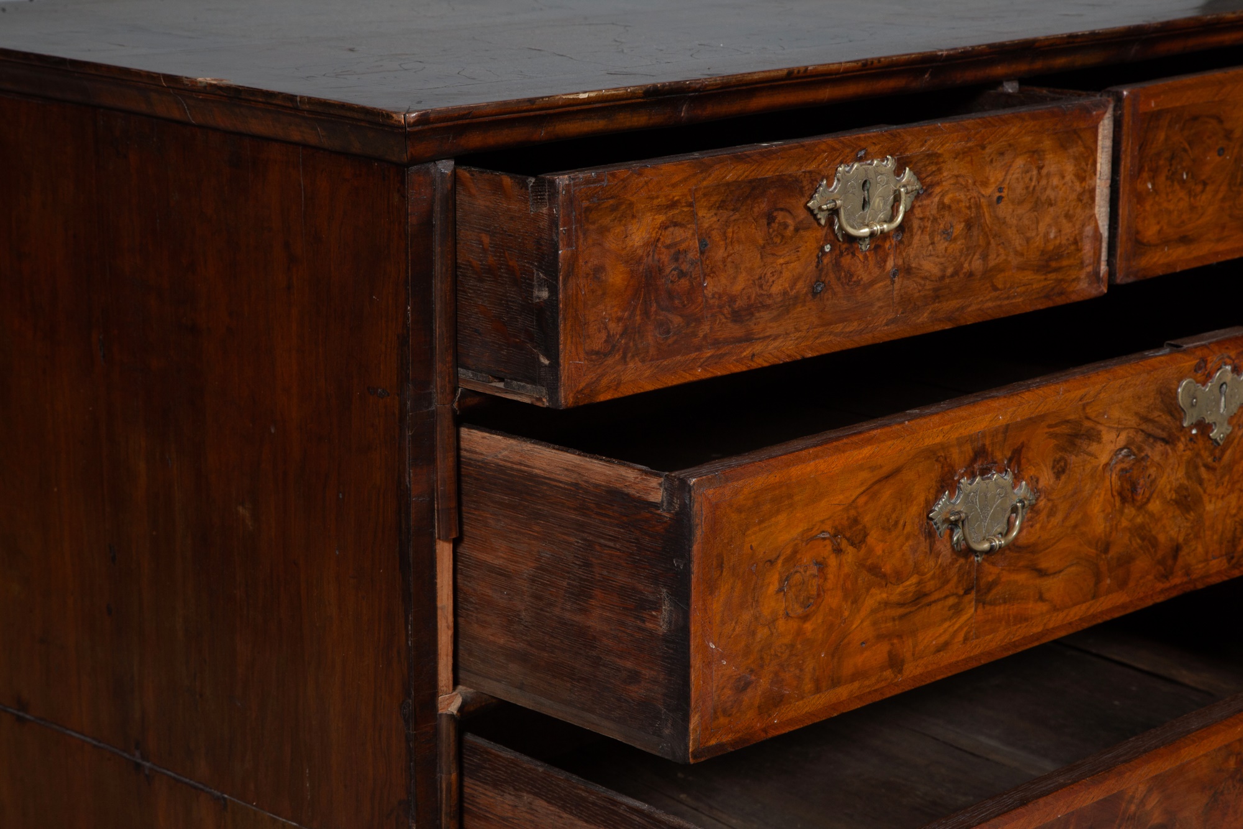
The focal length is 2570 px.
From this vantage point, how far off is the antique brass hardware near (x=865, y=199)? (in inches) Its depth is about 76.9 in.
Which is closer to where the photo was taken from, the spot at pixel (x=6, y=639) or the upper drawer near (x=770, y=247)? The upper drawer near (x=770, y=247) sits closer.
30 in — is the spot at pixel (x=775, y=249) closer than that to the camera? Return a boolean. False
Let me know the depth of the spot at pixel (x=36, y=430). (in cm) Its depth is about 210.7 cm.
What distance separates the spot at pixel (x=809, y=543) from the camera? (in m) 1.876 m.
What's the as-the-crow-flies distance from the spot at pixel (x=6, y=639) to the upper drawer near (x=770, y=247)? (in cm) Just about 76.8 cm.
